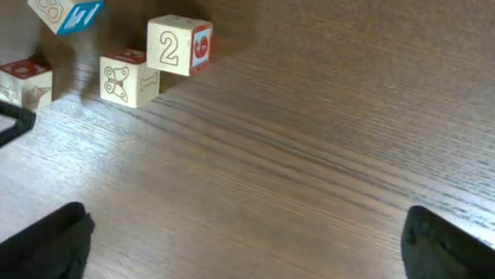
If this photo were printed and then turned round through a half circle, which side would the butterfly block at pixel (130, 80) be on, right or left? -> right
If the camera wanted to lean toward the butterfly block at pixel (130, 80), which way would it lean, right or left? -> left
